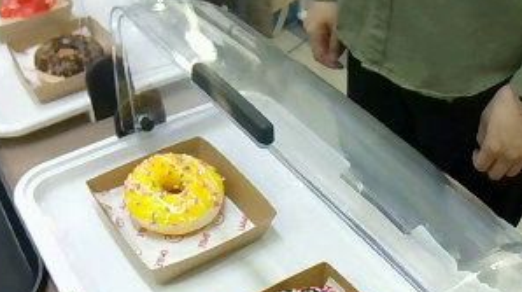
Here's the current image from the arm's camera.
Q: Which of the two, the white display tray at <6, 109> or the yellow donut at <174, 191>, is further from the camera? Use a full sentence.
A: Of the white display tray at <6, 109> and the yellow donut at <174, 191>, the one farther from the camera is the white display tray.
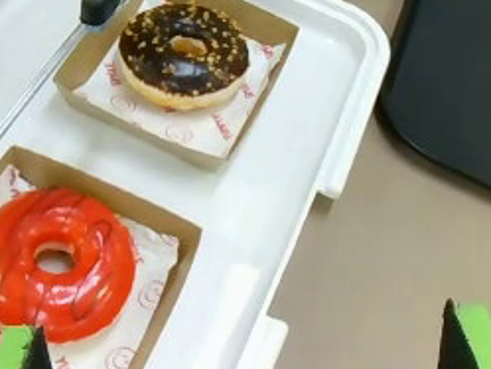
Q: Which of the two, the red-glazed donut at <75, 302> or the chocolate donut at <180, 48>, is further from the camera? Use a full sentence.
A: Of the red-glazed donut at <75, 302> and the chocolate donut at <180, 48>, the one farther from the camera is the chocolate donut.
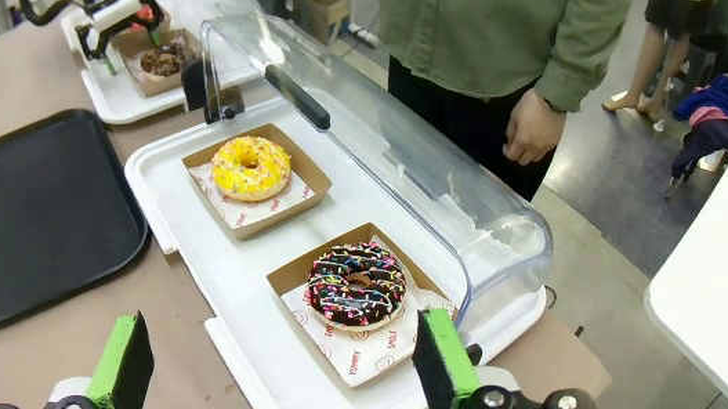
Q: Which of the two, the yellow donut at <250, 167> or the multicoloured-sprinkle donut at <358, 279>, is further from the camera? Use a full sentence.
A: Of the yellow donut at <250, 167> and the multicoloured-sprinkle donut at <358, 279>, the one farther from the camera is the yellow donut.
